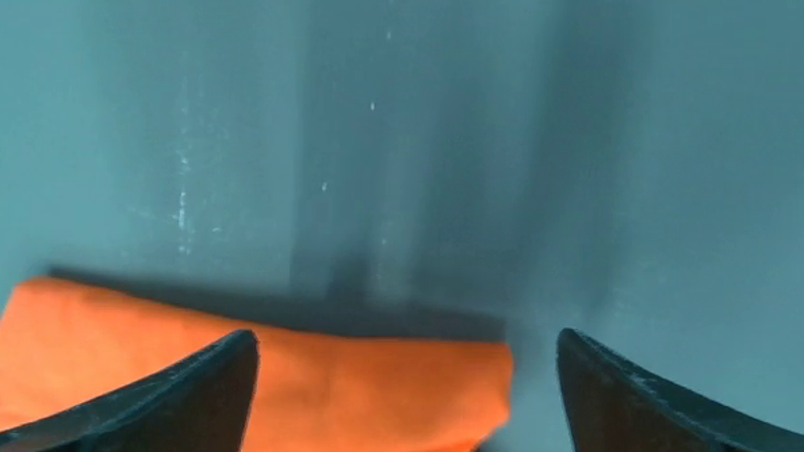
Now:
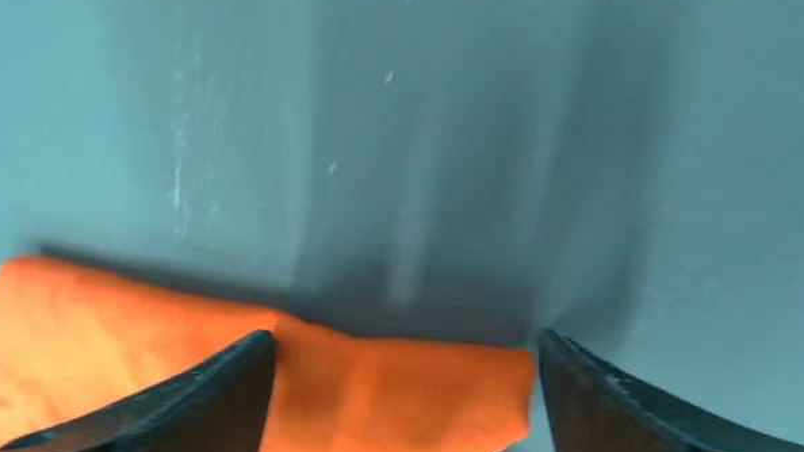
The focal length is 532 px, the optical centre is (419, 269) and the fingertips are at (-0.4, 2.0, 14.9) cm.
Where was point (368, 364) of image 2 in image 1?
[363, 363]
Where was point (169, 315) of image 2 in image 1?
[172, 329]
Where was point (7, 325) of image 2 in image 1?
[18, 344]
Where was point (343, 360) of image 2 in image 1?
[339, 362]
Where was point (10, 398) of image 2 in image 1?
[23, 411]
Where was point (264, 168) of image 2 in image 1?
[262, 189]
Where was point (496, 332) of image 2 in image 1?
[480, 329]
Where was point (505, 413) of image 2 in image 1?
[488, 403]
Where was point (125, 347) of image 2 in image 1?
[133, 357]
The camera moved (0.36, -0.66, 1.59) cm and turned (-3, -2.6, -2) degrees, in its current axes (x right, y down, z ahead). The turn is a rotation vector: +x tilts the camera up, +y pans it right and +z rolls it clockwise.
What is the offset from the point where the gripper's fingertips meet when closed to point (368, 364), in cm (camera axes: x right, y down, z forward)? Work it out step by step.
Same point in image 1: (363, 363)
Lens distortion: small
Corrected for the turn = (363, 363) rotated by (3, 2.6, 2) degrees = (385, 333)
Disparity in y = 333 - 364 = -31 px
Pixels from centre = 333 - 269 = 64 px
Depth = (focal length * move down - pixels from centre * move ahead) / disparity = (532 * (-0.66) - 64 * 1.59) / (-31) = (-351.12 - 101.76) / (-31) = -452.88 / (-31) = 14.6 cm
Right of the camera = (x - centre x) * depth / focal length = (368 - 419) * 14.6 / 532 = -1.4 cm
Down from the camera = (y - centre y) * depth / focal length = (364 - 269) * 14.6 / 532 = 2.6 cm
Offset = (right, down, depth) - fingertips = (-1.4, 2.6, 14.6) - (-0.4, 2.0, 14.9) = (-1.0, 0.6, -0.3) cm
Would closing now pinch that exact spot? yes
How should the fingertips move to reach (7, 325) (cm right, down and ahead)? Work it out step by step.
Same point in image 1: (18, 344)
Lens distortion: small
Corrected for the turn = (18, 344) rotated by (3, 2.6, 2) degrees = (55, 301)
Disparity in x = 55 - 7 = 48 px
Pixels from centre = 55 - 419 = -364 px
Depth = (focal length * move right - pixels from centre * move ahead) / disparity = (532 * 0.36 - (-364) * 1.59) / 48 = (191.52 - (-578.76)) / 48 = 770.28 / 48 = 16.0 cm
Right of the camera ≈ -12.6 cm
Down from the camera ≈ 1.7 cm
Offset = (right, down, depth) - fingertips = (-12.6, 1.7, 16.0) - (-0.4, 2.0, 14.9) = (-12.2, -0.3, 1.1) cm
Would closing now pinch that exact spot? no
